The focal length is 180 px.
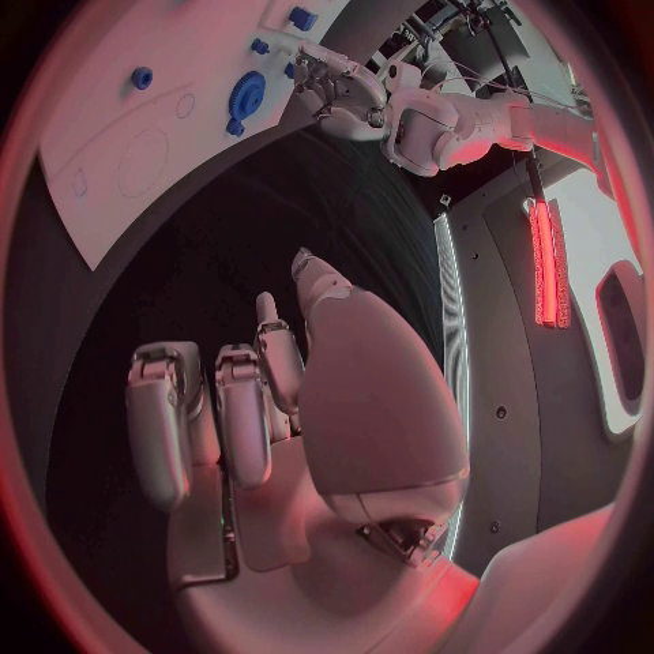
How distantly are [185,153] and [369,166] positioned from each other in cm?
190.7

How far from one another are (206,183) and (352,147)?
1.737 meters

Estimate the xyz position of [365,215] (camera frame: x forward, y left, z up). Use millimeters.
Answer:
(1205, -316, 631)

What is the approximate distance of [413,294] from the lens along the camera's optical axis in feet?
4.545

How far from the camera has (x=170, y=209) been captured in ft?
0.666

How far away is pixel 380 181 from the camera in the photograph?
5.272 feet

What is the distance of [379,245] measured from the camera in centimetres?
121.1

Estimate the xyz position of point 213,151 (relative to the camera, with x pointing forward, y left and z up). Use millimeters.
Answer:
(196, 159, 205)

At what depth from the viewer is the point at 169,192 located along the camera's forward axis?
0.183 m

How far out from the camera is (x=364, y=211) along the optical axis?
1212 mm

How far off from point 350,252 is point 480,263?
1.710m

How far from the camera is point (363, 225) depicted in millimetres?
1148

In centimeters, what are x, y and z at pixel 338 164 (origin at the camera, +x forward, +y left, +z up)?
(117.9, -12.8, 97.6)

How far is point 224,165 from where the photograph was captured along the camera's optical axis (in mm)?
270

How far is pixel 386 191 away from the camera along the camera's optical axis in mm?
1618
